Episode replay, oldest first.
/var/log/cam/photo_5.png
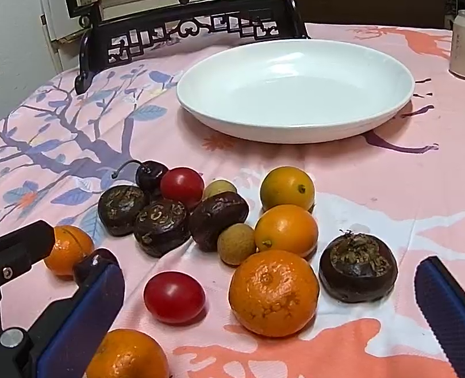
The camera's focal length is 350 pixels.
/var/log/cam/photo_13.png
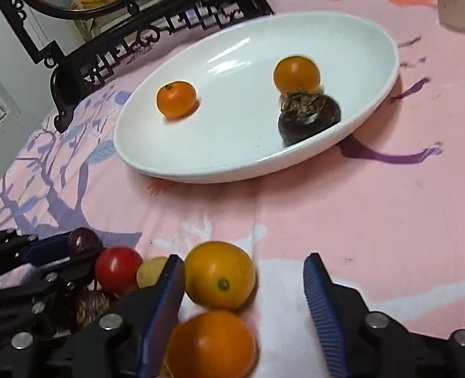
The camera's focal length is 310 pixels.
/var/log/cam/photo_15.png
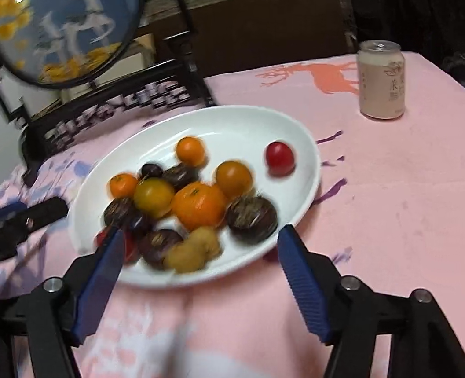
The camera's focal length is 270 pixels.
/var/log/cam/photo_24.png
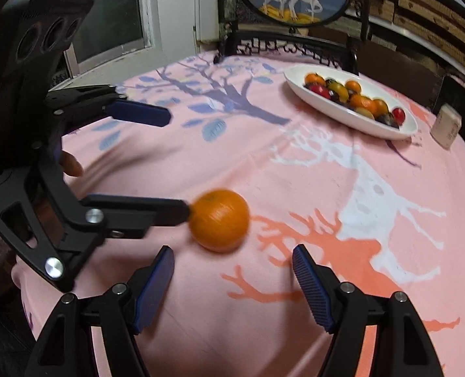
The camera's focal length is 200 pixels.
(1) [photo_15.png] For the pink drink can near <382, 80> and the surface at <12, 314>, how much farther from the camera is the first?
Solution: That's about 20.8 centimetres.
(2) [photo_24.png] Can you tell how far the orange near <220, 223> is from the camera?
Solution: 11.3 centimetres or so.
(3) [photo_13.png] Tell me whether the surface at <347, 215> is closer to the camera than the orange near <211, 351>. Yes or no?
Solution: no
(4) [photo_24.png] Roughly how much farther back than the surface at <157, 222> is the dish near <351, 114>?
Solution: Estimated 10.7 centimetres.
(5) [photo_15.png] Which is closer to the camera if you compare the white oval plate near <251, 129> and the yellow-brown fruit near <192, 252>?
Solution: Closer: the yellow-brown fruit
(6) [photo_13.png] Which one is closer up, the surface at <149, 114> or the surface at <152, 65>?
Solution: The surface at <149, 114>, it seems.
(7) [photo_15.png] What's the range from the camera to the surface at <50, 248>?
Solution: Around 25.6 centimetres.
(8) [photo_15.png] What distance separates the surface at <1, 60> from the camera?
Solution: About 30.9 centimetres from the camera.
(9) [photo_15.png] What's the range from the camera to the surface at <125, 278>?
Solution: The depth is 17.4 centimetres.
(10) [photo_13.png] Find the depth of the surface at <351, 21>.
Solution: It's about 25.7 centimetres away.
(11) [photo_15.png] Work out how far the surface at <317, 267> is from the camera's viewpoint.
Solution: Depth: 9.1 centimetres.
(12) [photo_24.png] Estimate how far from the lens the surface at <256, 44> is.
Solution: Looks like 46.2 centimetres.
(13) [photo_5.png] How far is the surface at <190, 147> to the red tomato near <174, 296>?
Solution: Roughly 18.3 centimetres in a straight line.
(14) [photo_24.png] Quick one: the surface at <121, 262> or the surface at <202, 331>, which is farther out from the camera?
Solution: I think the surface at <121, 262>.
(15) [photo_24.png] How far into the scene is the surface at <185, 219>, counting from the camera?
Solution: That's 10.3 centimetres.
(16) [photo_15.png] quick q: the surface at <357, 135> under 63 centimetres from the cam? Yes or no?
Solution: yes
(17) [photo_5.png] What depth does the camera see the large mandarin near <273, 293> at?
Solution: The depth is 16.1 centimetres.
